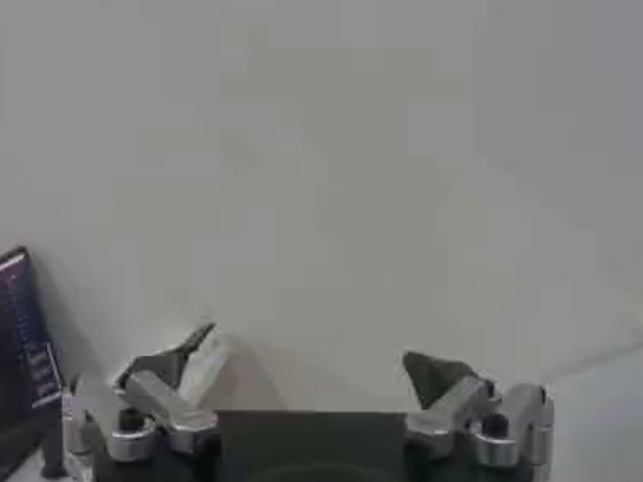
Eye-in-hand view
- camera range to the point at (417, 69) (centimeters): 67.3
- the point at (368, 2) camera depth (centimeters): 66.2
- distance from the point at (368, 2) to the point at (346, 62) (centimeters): 7.4
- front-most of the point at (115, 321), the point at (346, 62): point at (346, 62)
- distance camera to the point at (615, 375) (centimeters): 68.3
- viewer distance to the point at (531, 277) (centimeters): 71.4
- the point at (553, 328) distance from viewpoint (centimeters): 72.4
